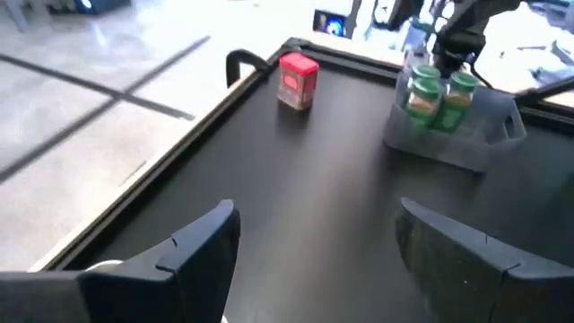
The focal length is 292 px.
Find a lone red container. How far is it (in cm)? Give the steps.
Pixel: (298, 81)
Endpoints: (297, 110), (299, 52)
Span in the image = √((299 − 297)² + (110 − 52)²) = 58 px
Actual span ≈ 10.8 cm
Distance = focal length × actual span / span in the image = 292 × 10.8 / 58 = 54.4 cm
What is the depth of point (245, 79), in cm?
60.3
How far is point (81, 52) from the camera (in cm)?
225.0
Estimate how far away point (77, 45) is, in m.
2.329
